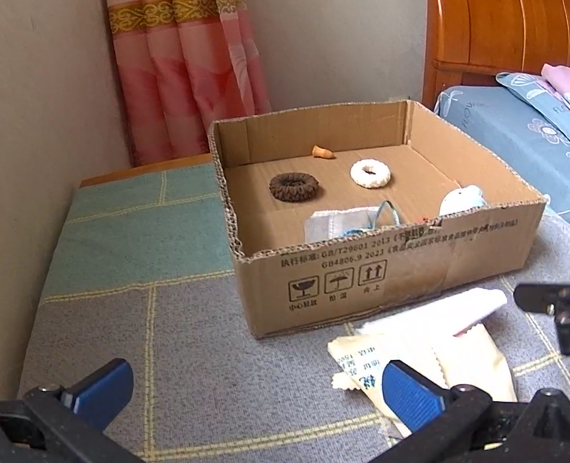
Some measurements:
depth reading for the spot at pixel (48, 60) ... 0.408 meters
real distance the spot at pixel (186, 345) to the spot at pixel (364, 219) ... 0.169 meters
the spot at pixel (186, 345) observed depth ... 0.269 meters
